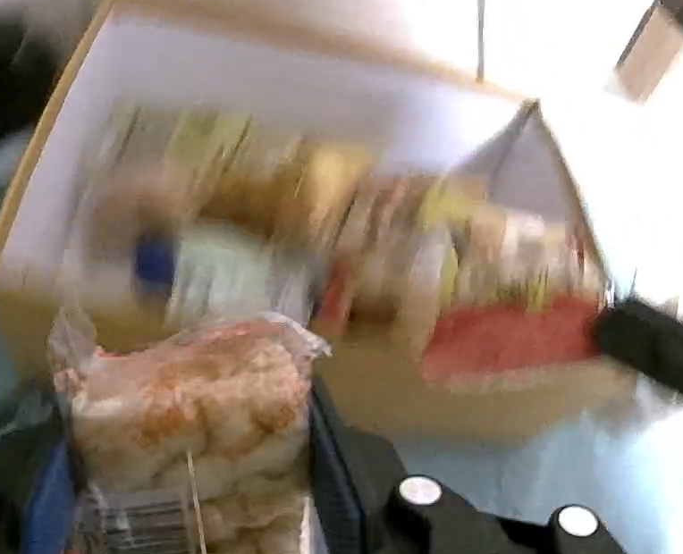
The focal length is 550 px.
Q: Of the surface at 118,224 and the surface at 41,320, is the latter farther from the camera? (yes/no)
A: no
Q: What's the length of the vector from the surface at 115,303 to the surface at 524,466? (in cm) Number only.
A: 30
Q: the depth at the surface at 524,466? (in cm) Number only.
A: 36
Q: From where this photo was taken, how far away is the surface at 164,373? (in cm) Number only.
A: 11
